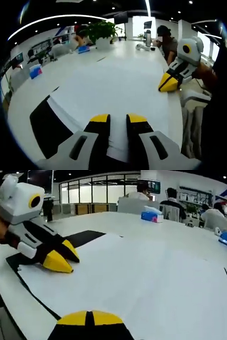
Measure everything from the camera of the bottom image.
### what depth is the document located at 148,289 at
0.165 meters

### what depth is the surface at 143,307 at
0.133 meters

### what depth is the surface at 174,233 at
0.545 meters

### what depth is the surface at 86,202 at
5.540 meters

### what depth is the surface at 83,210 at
5.649 meters

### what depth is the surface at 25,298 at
0.132 meters

